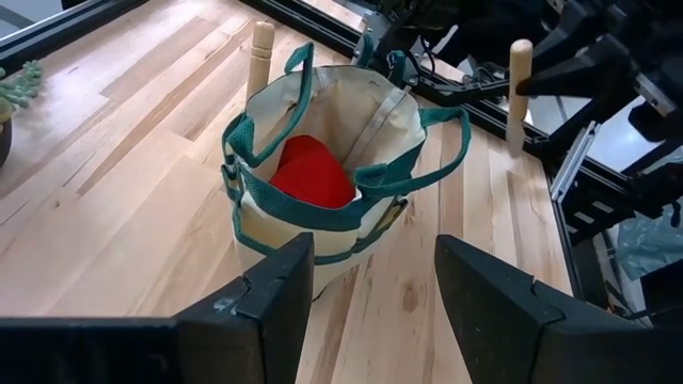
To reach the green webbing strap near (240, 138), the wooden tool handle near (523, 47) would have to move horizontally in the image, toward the left.
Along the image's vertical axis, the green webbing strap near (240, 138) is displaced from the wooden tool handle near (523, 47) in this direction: down.
